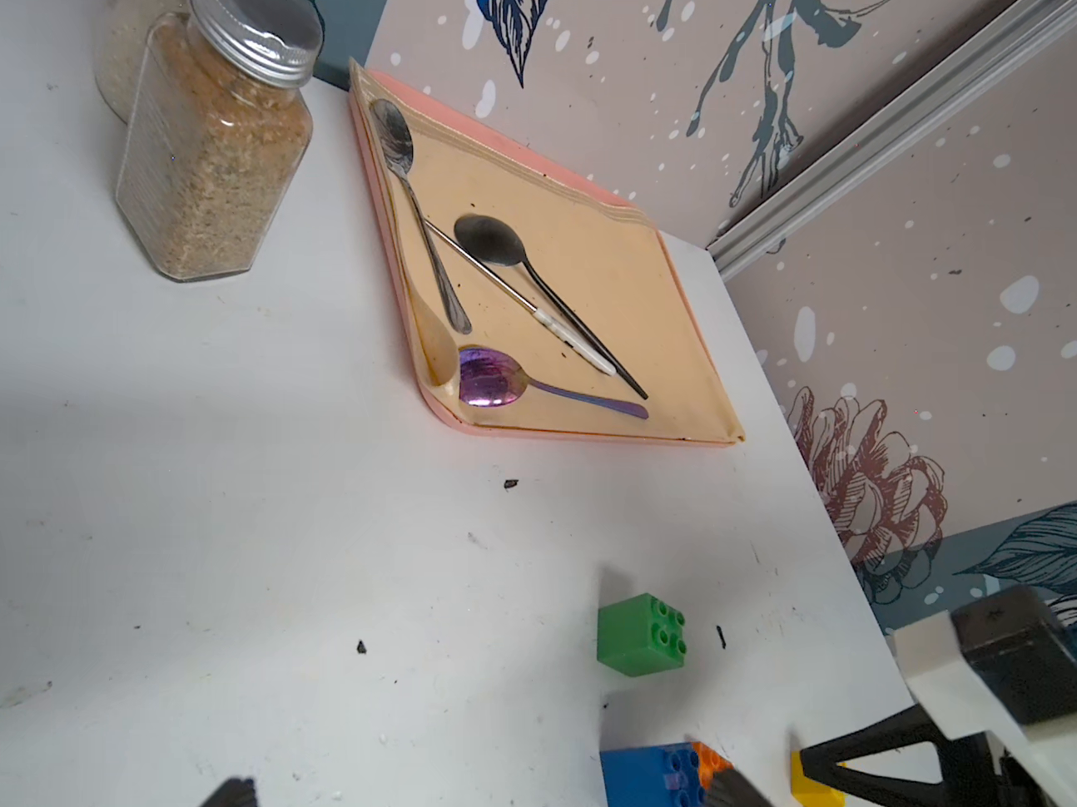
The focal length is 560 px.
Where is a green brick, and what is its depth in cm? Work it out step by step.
Pixel: (642, 626)
Edges: (598, 638), (681, 631)
Size in pixels = sqrt((681 - 598)^2 + (638 - 631)^2) = 83 px
True size: about 4.8 cm
Distance = focal length * true size / size in pixels = 560 * 4.8 / 83 = 32.4 cm
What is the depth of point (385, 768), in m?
0.235
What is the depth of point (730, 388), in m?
0.618
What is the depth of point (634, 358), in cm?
48.8
